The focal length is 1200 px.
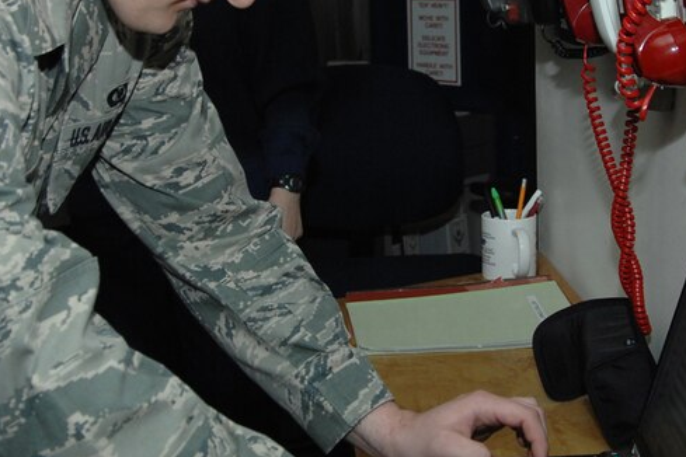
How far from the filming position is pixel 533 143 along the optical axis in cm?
315

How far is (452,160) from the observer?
2.66 metres

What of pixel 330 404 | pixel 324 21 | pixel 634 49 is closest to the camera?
pixel 634 49

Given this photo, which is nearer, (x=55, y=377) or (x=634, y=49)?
(x=55, y=377)

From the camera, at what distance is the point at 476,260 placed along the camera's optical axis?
273cm

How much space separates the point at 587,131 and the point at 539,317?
0.94ft

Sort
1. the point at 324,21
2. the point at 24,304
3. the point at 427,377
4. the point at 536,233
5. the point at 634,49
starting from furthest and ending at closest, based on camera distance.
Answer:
the point at 324,21 > the point at 536,233 > the point at 427,377 > the point at 634,49 > the point at 24,304

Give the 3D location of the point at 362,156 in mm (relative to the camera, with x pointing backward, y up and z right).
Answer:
(-2656, 160, 44)

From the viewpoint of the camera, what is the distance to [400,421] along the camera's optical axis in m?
1.21

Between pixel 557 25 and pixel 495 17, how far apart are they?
291mm

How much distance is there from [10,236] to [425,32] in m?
2.49

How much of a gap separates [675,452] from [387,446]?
282 mm

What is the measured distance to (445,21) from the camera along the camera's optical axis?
3145mm

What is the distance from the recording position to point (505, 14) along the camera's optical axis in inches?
62.5

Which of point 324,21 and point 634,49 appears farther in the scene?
point 324,21

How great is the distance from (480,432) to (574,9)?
0.47 m

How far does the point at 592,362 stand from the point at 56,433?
0.71 m

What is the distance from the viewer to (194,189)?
1314 millimetres

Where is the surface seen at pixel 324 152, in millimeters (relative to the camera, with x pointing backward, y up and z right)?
(-2657, 170, -40)

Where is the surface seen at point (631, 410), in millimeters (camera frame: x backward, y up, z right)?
(-1285, -194, 309)

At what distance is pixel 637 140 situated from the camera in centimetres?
152

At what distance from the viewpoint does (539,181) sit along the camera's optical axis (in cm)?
207

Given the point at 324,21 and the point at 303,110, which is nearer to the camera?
the point at 303,110
